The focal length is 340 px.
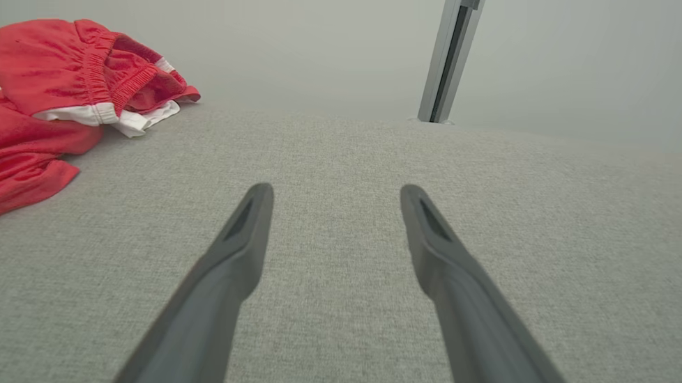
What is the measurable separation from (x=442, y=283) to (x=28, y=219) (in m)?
0.289

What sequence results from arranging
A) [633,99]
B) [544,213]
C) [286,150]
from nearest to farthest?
1. [544,213]
2. [286,150]
3. [633,99]

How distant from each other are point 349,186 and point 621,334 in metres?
0.203

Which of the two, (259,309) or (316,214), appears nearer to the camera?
(259,309)

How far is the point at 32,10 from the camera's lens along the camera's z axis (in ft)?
1.989

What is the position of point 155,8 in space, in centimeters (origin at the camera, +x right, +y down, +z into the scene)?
(-34.4, -33.8, 60.7)

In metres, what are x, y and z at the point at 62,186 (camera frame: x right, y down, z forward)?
(-0.215, -0.003, 0.261)

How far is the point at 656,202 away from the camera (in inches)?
12.18

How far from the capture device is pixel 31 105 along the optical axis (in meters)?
0.255

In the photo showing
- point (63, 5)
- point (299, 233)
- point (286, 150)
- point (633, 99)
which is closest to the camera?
point (299, 233)

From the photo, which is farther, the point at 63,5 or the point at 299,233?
the point at 63,5

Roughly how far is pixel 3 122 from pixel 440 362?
341 millimetres

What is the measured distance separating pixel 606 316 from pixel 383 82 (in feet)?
1.880

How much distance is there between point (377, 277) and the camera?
0.701ft

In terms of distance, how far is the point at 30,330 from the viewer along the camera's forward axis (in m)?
0.174

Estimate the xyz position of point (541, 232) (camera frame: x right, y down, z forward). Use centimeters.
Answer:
(15.4, 3.2, 25.8)

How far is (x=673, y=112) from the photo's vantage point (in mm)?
709

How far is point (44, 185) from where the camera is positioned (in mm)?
248

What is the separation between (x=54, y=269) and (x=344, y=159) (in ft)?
0.739

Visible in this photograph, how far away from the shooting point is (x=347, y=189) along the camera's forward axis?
28.3 centimetres

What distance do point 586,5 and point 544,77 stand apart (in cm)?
14.6

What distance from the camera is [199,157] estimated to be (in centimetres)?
30.9

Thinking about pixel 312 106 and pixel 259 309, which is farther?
pixel 312 106
